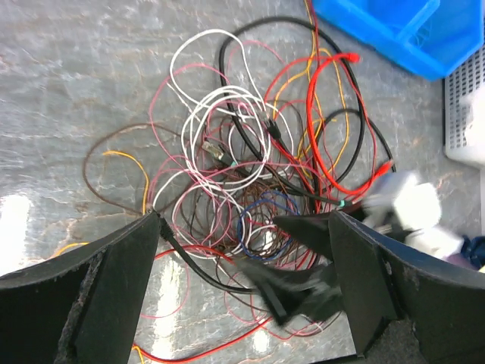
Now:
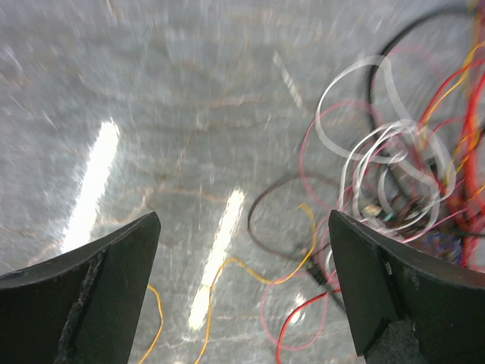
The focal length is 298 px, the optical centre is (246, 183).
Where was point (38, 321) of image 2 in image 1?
on the gripper
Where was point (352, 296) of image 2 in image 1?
on the gripper
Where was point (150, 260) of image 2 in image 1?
on the gripper
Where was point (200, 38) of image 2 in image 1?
[96, 76]
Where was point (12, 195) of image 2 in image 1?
out of view
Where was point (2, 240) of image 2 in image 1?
out of view
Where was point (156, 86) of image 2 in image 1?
[61, 124]
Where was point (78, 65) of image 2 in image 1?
out of view
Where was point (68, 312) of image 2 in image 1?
on the gripper
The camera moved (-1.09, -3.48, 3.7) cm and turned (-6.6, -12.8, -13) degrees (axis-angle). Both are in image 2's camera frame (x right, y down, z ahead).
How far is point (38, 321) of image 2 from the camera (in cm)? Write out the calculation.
Same point in image 1: it moves with the camera, so can't triangulate
Estimated depth ≈ 6.4 cm
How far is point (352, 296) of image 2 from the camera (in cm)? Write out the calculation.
Same point in image 1: it moves with the camera, so can't triangulate
Estimated depth ≈ 11.6 cm
